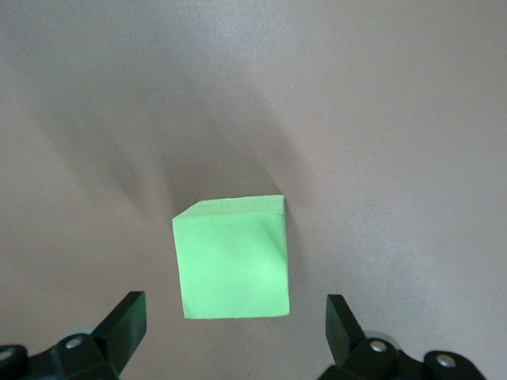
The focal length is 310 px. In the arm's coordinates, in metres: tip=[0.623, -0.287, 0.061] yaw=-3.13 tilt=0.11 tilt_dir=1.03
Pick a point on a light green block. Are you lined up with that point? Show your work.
Light green block: pixel (231, 256)
Spot straight below the gripper: (237, 304)
Error right in the picture ≈ -0.002 m
Error up in the picture ≈ 0.028 m
Picture right, in the arm's axes = (cos(yaw), sin(yaw)) = (cos(-3.13), sin(-3.13)) = (-1.000, -0.012)
Picture up, in the arm's axes = (-sin(yaw), cos(yaw)) = (0.012, -1.000)
Move = error right × picture right + error up × picture up = -0.002 × (-1.000, -0.012) + 0.028 × (0.012, -1.000) = (0.002, -0.028) m
Goal = tip + move = (0.623, -0.287) + (0.002, -0.028) = (0.625, -0.315) m
Distance to move = √(0.002² + (-0.028)²) = 0.028 m
Lined up (within 0.02 m)? 0.028 ≥ 0.02, so no
